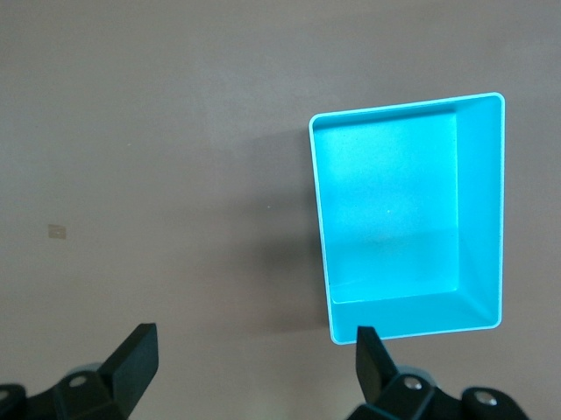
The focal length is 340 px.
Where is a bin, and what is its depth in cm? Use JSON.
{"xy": [408, 219], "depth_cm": 54.2}
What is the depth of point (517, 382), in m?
0.605
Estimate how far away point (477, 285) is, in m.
0.510
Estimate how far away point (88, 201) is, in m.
0.546
